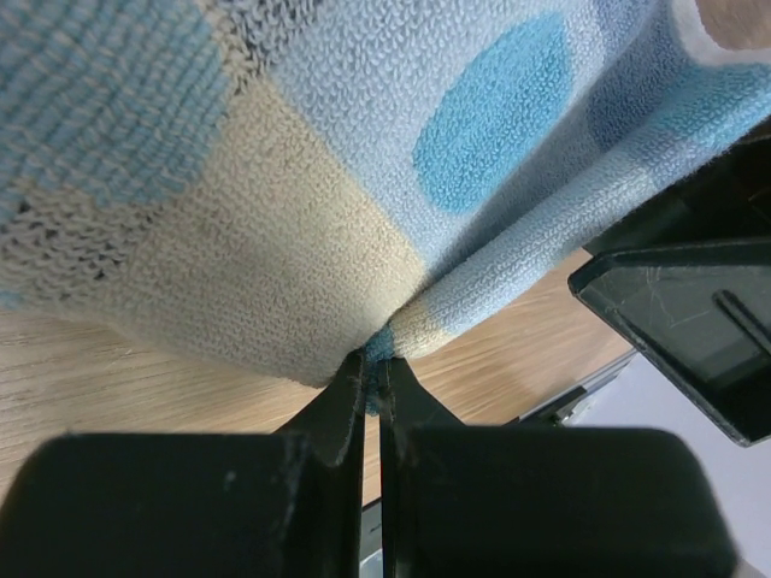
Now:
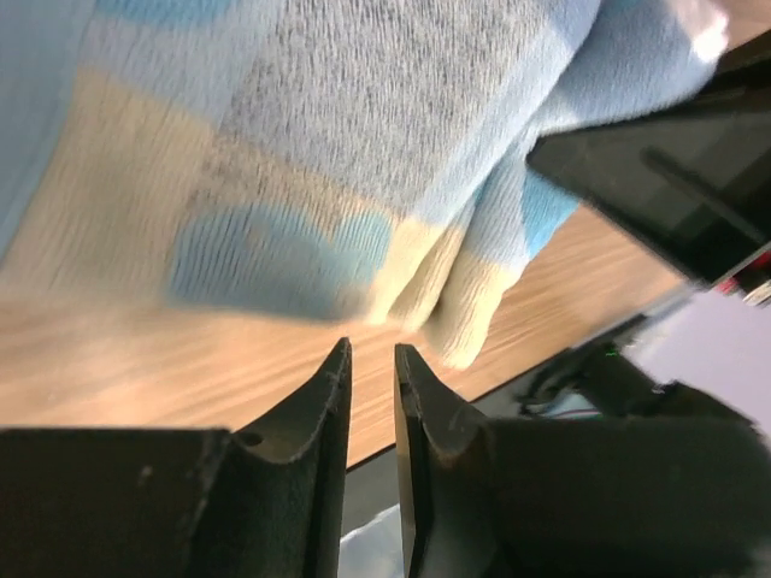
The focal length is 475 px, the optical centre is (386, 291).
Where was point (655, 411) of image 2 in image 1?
hidden
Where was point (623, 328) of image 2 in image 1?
[564, 400]
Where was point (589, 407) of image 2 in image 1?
hidden
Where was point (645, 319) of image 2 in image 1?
[583, 393]
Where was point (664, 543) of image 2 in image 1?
on the gripper
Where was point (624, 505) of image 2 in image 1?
on the gripper
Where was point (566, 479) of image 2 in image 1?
on the gripper
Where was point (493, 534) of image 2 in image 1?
on the gripper
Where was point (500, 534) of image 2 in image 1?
on the gripper
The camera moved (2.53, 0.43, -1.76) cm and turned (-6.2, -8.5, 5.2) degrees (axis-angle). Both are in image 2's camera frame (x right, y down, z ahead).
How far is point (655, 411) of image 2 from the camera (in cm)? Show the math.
In image 1: hidden, so can't triangulate
Estimated depth ≈ 43.0 cm
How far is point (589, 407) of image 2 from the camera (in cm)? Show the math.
In image 1: hidden, so can't triangulate
Estimated depth ≈ 48.0 cm
